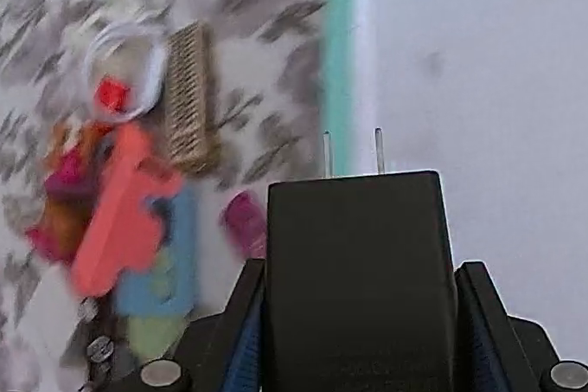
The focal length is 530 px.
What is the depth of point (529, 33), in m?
0.21
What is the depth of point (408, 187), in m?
0.11
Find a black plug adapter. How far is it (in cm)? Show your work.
Position in the image: (361, 307)
Opposite edges: (264, 302), (457, 291)
Span in the image = sqrt((457 - 264)^2 + (302 - 291)^2) = 193 px
Real span: about 3.9 cm
Depth = focal length * real span / span in the image = 530 * 3.9 / 193 = 10.7 cm
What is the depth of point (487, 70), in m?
0.22
